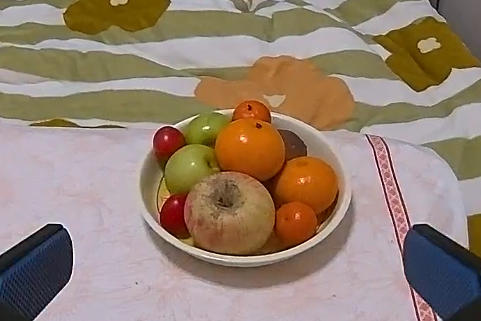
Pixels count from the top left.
[request] check: width of the large blotchy red-yellow apple at (231, 211) < 0.1 meters? Answer yes or no.
[reply] Yes
[request] Report the depth value at the large blotchy red-yellow apple at (231, 211). Answer in metres. Just the number.
[reply] 0.400
[request] Give the depth of the big round orange at (251, 147) relative to the camera. Answer in metres. Just the number.
[reply] 0.447
[request] Determine the distance from the medium orange at (297, 223) to the large blotchy red-yellow apple at (231, 211). Answer in metres. Just the number.
[reply] 0.059
[request] At what distance from the camera does the medium orange at (297, 223) appear? Answer in metres. Just the number.
[reply] 0.419
